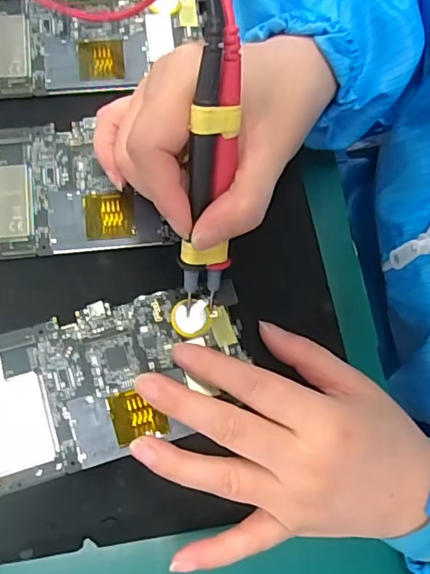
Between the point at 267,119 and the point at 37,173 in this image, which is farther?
the point at 37,173

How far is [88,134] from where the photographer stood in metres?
0.278

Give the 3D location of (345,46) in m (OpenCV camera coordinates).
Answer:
(0.059, -0.111, 0.242)

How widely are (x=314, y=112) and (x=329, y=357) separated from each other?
0.119 meters

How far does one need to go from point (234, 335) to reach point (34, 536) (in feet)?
0.437

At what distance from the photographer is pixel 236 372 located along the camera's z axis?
0.235 meters

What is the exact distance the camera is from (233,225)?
21.8cm

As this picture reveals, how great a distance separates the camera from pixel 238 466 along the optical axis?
23.0cm

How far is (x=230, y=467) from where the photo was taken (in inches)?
9.04

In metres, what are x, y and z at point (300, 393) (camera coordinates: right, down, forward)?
(0.038, 0.049, 0.232)

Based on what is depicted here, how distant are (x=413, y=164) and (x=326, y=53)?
90 mm

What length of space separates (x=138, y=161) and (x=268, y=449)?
0.442 feet

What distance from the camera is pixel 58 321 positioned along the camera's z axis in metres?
0.252

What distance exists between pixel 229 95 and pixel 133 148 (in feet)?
0.140

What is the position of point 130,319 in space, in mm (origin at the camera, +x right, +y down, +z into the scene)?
(-44, 17, 258)

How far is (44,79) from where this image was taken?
281mm

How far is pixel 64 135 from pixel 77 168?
2.1 centimetres

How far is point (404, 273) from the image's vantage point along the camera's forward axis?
28.1 cm

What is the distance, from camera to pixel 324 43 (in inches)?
9.49

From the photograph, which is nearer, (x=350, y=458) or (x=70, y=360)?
(x=350, y=458)

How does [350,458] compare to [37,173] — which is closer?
[350,458]
